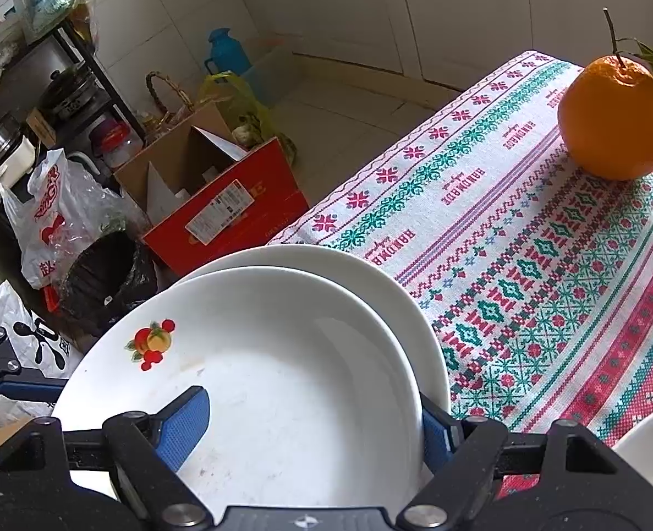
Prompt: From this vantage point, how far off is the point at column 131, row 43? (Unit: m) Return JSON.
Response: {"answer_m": 1.271}

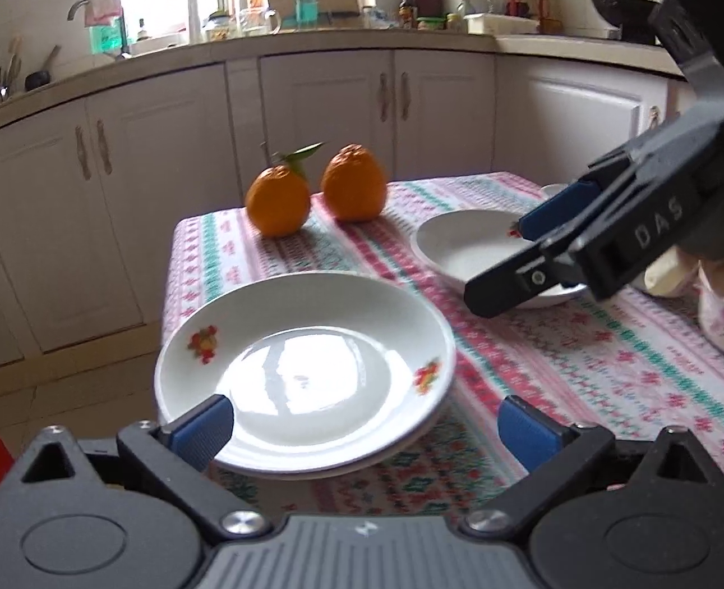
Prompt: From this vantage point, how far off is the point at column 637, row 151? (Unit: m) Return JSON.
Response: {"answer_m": 0.160}

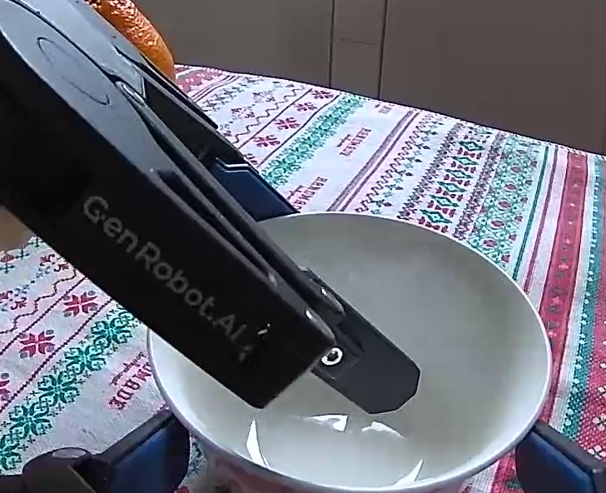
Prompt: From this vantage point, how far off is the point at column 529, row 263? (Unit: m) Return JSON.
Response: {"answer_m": 0.280}

